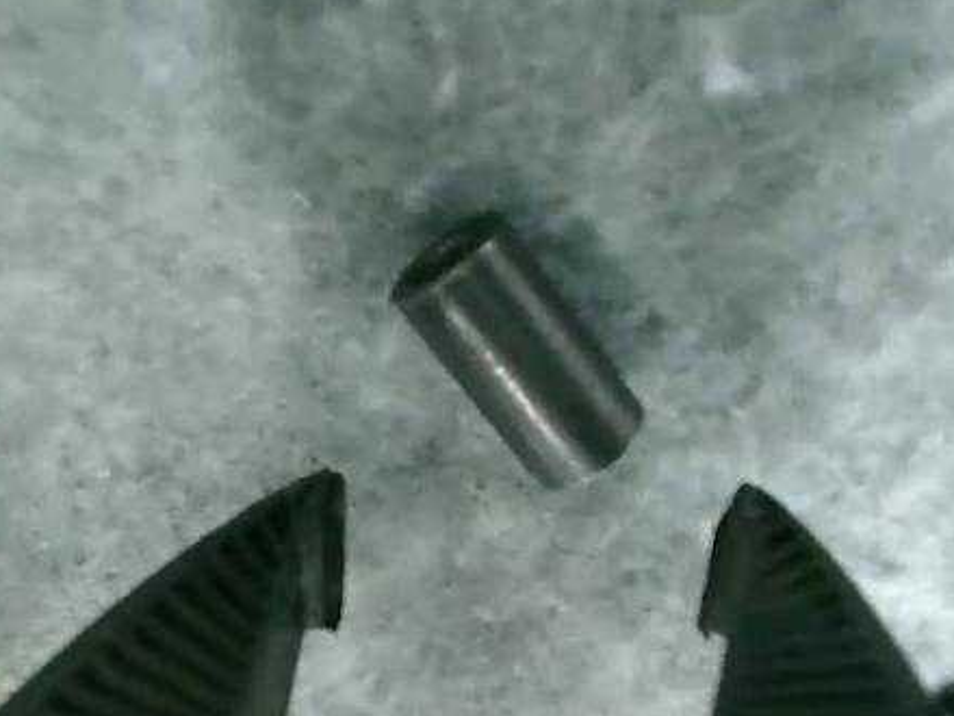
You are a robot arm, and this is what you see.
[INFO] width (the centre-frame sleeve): 2 centimeters
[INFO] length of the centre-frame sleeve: 4 centimeters
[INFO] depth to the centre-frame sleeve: 13 centimeters
